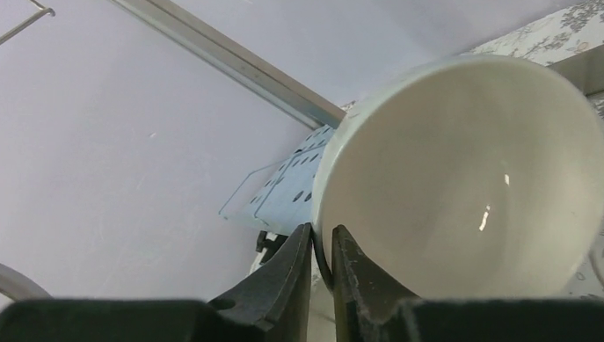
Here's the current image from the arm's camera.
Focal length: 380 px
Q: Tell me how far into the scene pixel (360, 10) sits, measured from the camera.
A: Approximately 46.5 cm
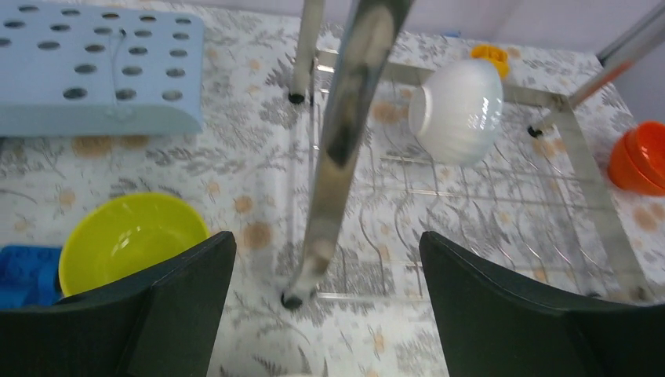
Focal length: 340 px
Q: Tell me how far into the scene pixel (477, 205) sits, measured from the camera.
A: Approximately 44.5 cm
